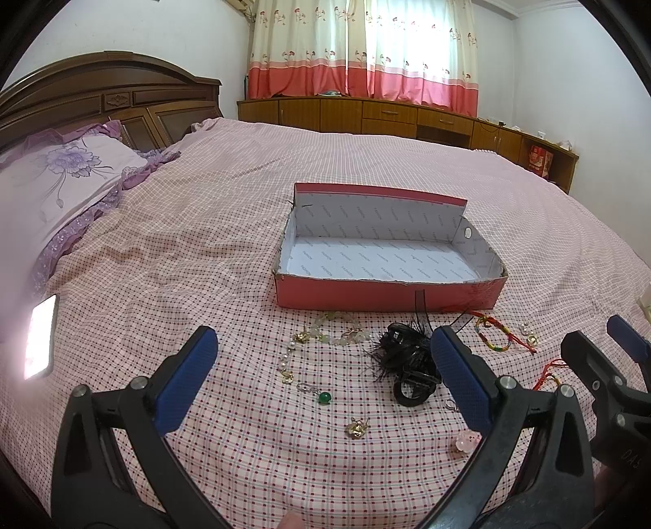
[request] Looking from the camera, how much further away is the spot at (314, 200) than the spot at (336, 303)?
[reply] The camera's distance to the spot at (314, 200) is greater than its distance to the spot at (336, 303) by 4.1 inches.
[request] Looking from the camera, how much further away is the spot at (268, 222) than the spot at (377, 423)?
[reply] The camera's distance to the spot at (268, 222) is greater than its distance to the spot at (377, 423) by 10.0 inches.
[request] Looking from the camera, how much further away is the spot at (188, 140) than the spot at (392, 241)?
[reply] The camera's distance to the spot at (188, 140) is greater than its distance to the spot at (392, 241) by 17.3 inches.
[request] distance the spot at (233, 226) and the spot at (314, 200)
[reply] The real-world distance between the spot at (233, 226) and the spot at (314, 200) is approximately 5.2 inches.
[request] From where this photo was taken, how far away is the spot at (233, 226)?
[reply] The distance from the camera to the spot at (233, 226) is 14.7 inches.
[request] How far from the spot at (336, 303) is the spot at (188, 140)?
[reply] In the real scene, the spot at (188, 140) and the spot at (336, 303) are separated by 37.4 inches, point to point.
[request] Say how far the spot at (268, 222) is from the spot at (392, 241).
[reply] The actual distance between the spot at (268, 222) and the spot at (392, 241) is close to 8.0 inches.
